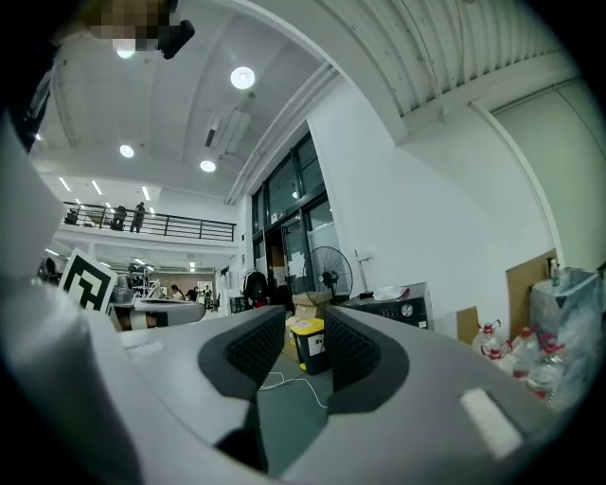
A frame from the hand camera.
1. Point to any machine. Answer "unknown" if you can't see it.
(388, 306)
